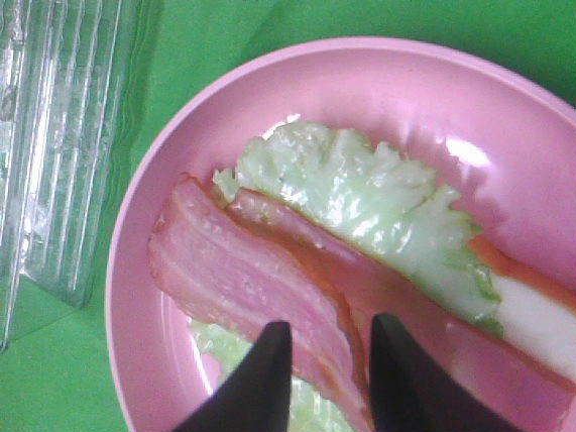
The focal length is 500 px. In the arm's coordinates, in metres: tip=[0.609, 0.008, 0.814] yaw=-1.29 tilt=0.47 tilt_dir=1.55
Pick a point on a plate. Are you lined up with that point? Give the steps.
Plate: pixel (550, 187)
Going straight down, the gripper lands at: (375, 301)
Error right in the picture ≈ 0.044 m
Error up in the picture ≈ 0.034 m
Picture right, in the arm's axes = (cos(yaw), sin(yaw)) = (cos(-1.29), sin(-1.29)) = (0.277, -0.961)
Picture up, in the arm's axes = (-sin(yaw), cos(yaw)) = (0.961, 0.277)
Move = error right × picture right + error up × picture up = 0.044 × (0.277, -0.961) + 0.034 × (0.961, 0.277) = (0.045, -0.033) m
Goal = tip + move = (0.609, 0.008) + (0.045, -0.033) = (0.654, -0.025) m
Distance to move = √(0.045² + (-0.033)²) = 0.056 m
Lined up (within 0.02 m)? 0.056 ≥ 0.02, so no
